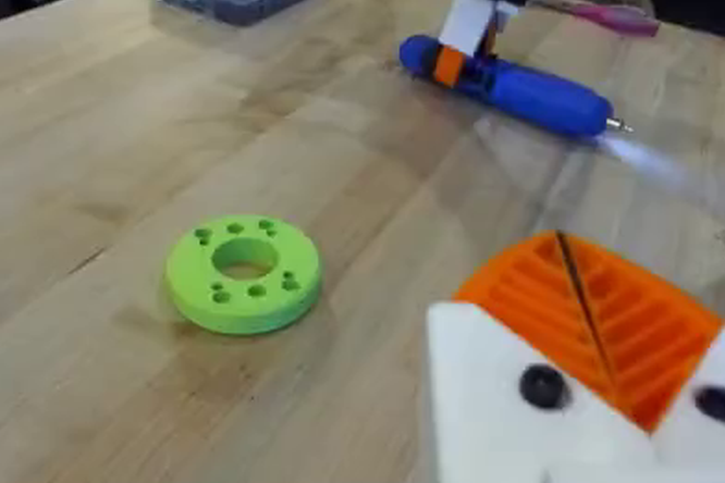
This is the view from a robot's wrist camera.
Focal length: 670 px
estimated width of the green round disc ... 3.4 inches
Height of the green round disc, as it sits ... 0.8 inches
